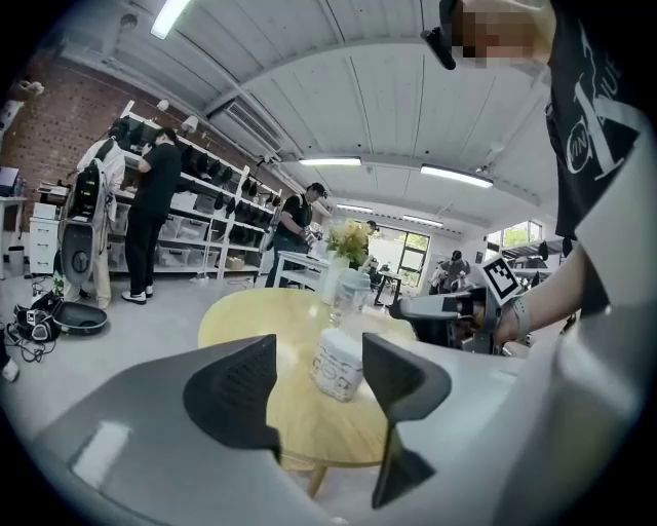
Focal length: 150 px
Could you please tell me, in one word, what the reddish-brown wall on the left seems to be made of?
Brick.

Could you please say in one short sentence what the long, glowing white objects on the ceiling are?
They are ceiling lights.

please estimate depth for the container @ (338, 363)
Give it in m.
Looking through the camera, the container @ (338, 363) is about 0.16 metres away.

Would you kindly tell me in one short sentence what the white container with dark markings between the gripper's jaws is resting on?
It is resting on the round yellow table.

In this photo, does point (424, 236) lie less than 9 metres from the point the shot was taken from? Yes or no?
Yes.

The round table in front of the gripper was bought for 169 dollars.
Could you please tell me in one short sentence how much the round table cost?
The round table cost 169 dollars.

